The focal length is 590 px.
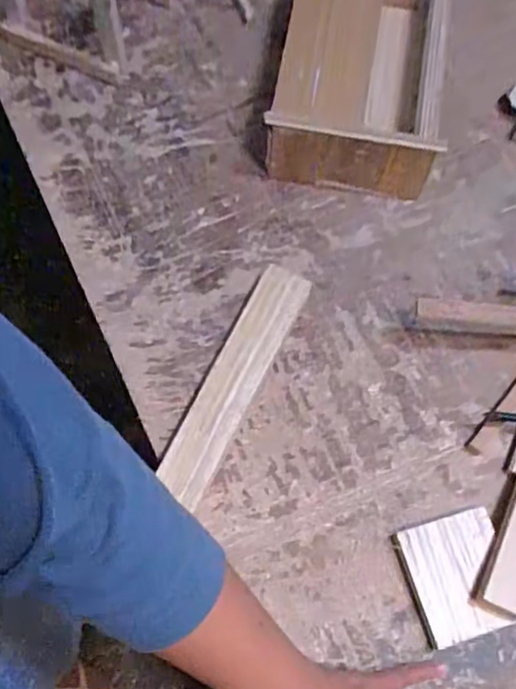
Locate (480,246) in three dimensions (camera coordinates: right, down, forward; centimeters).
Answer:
(20.2, -7.4, 58.7)

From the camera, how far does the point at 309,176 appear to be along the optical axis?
604 millimetres

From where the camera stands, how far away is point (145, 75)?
0.674m

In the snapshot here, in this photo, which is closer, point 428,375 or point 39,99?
point 428,375

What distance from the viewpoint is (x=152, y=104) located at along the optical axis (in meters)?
0.651

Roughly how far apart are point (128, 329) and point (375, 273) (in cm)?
22.5

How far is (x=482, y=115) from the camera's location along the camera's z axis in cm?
63.3

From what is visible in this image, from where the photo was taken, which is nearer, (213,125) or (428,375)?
(428,375)

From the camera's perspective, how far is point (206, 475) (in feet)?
1.542

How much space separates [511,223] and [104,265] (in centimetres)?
37.0

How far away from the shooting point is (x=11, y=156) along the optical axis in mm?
637

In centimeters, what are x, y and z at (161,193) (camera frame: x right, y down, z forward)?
(-8.9, -12.1, 60.8)

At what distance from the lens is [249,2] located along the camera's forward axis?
70.8 centimetres

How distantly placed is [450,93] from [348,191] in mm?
121

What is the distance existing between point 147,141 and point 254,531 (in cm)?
38.6

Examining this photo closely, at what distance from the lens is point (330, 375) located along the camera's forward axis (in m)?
0.522

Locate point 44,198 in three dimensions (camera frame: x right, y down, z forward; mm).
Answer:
(-198, -118, 612)

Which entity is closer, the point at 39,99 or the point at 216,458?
the point at 216,458

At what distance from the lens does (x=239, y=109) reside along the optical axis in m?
0.650

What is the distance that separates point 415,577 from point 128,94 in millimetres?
521

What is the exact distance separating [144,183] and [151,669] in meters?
0.853
